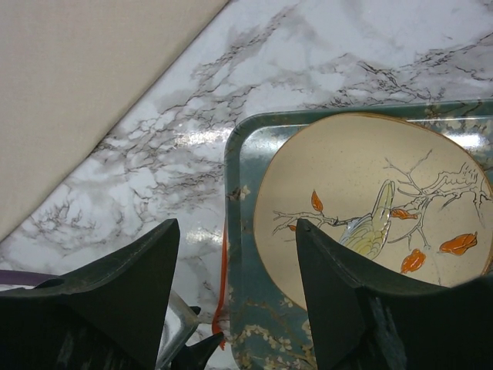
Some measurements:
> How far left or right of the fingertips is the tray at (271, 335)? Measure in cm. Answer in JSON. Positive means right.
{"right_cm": 3.3}
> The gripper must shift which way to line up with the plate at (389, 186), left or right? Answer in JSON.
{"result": "right"}
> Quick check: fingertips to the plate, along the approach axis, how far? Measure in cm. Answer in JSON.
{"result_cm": 9.2}
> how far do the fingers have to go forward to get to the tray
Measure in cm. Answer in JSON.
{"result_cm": 1.1}
